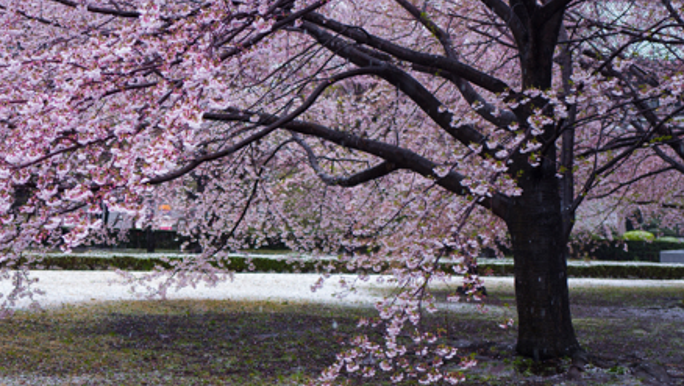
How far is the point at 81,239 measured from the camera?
5056 mm

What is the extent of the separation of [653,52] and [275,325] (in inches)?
252

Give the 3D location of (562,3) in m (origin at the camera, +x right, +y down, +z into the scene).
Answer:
(1.79, -1.55, 8.34)

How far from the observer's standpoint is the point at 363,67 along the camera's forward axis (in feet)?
28.5

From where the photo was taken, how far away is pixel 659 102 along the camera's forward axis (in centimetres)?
1051

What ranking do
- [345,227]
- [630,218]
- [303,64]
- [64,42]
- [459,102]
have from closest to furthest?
1. [64,42]
2. [303,64]
3. [459,102]
4. [345,227]
5. [630,218]

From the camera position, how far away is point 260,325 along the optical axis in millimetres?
13455

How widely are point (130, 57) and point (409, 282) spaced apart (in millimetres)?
2822

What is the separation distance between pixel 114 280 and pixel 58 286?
73.5 inches

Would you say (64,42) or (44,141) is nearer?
(44,141)

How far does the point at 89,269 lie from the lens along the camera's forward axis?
22713 mm

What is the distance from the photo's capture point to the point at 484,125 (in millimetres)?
11471

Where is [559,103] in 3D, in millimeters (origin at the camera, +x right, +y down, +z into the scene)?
(1643, -682, 7798)

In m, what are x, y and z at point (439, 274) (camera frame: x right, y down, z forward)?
(0.72, 0.60, 7.60)

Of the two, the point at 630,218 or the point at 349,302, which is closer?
the point at 349,302

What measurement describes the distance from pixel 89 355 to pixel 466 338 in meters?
4.34

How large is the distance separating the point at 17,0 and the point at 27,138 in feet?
10.7

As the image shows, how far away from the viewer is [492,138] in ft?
25.2

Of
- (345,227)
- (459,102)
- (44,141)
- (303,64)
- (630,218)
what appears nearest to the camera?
(44,141)

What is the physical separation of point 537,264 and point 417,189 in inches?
111

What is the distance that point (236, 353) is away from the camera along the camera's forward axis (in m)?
10.6

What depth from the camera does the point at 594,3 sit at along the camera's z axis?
41.8 feet
